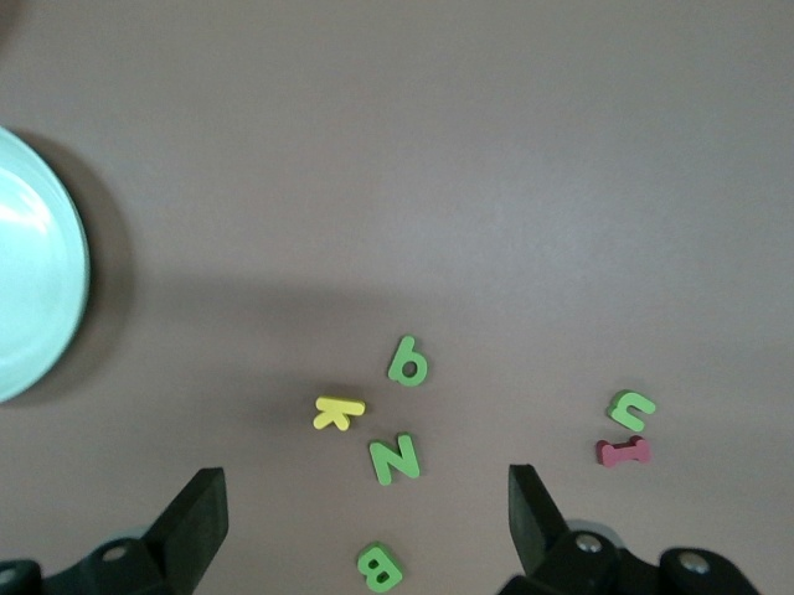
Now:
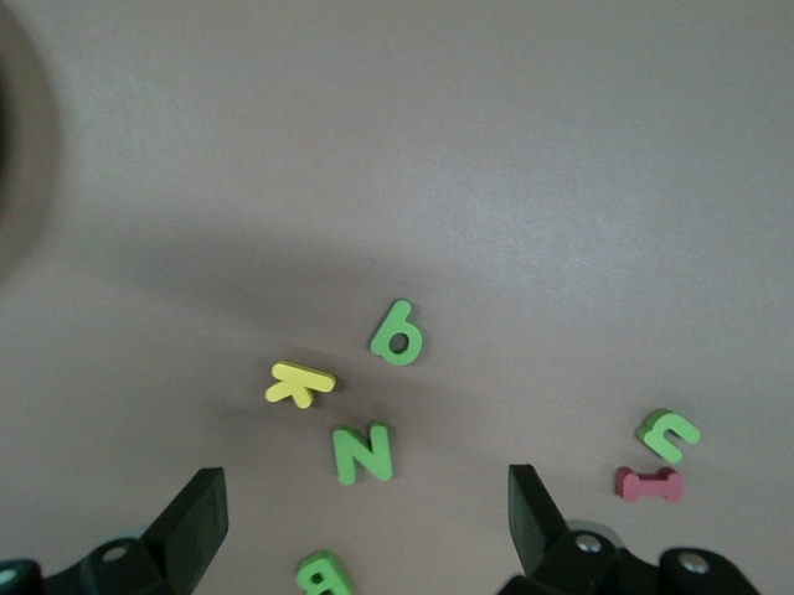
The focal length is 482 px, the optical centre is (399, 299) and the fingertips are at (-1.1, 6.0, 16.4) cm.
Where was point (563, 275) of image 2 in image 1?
[530, 297]
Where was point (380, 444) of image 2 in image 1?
[407, 450]
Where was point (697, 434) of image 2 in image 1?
[653, 406]
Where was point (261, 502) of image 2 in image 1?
[320, 508]
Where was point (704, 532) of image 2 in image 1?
[673, 484]
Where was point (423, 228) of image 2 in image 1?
[416, 276]
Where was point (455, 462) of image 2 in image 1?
[468, 457]
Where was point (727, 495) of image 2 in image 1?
[686, 451]
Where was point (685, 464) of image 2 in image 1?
[648, 430]
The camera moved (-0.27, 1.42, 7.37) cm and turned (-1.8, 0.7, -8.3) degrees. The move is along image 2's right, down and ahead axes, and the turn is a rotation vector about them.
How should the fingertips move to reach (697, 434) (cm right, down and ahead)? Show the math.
In image 1: (653, 406)
Lens distortion: small
Corrected for the turn = (653, 406) rotated by (1.8, -0.7, 8.3) degrees = (627, 424)
Parallax in x = 627 - 697 = -70 px
Pixels from centre = 627 - 399 = 228 px
Depth = (focal length × move right - pixels from centre × move ahead) / parallax = (482 × (-0.27) - 228 × 7.37) / (-70) = (-130.14 - 1680.36) / (-70) = -1810.5 / (-70) = 25.9 cm
Right of the camera ≈ 16.2 cm
Down from the camera ≈ 7.4 cm
Offset = (right, down, depth) - fingertips = (16.2, 7.4, 25.9) - (-1.1, 6.0, 16.4) = (17.3, 1.4, 9.5) cm
If I closed now, would that point be between the fingertips? no
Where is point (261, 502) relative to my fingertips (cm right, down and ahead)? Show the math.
In image 1: (320, 508)
Lens distortion: small
Corrected for the turn = (320, 508) rotated by (1.8, -0.7, 8.3) degrees = (287, 477)
Parallax in x = 287 - 261 = 26 px
Pixels from centre = 287 - 399 = -112 px
Depth = (focal length × move right - pixels from centre × move ahead) / parallax = (482 × (-0.27) - (-112) × 7.37) / 26 = (-130.14 - (-825.44)) / 26 = 695.3 / 26 = 26.7 cm
Right of the camera ≈ -7.7 cm
Down from the camera ≈ 11.4 cm
Offset = (right, down, depth) - fingertips = (-7.7, 11.4, 26.7) - (-1.1, 6.0, 16.4) = (-6.6, 5.4, 10.3) cm
If I closed now, would that point be between the fingertips? no
